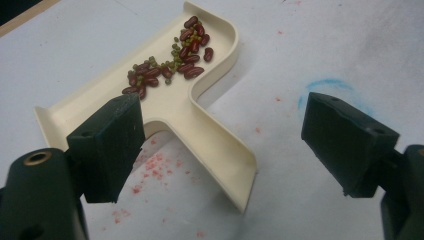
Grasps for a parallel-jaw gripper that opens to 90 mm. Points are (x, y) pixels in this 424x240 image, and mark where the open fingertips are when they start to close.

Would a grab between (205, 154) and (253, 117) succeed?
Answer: No

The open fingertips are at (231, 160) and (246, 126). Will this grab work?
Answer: Yes

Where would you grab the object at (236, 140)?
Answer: [[226, 159], [247, 125]]

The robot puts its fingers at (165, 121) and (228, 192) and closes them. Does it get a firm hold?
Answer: Yes

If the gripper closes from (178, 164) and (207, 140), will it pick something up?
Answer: Yes

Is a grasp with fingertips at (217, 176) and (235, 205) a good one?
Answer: No

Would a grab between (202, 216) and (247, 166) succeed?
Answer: Yes

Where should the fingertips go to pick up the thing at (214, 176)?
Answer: [[210, 206], [240, 175]]

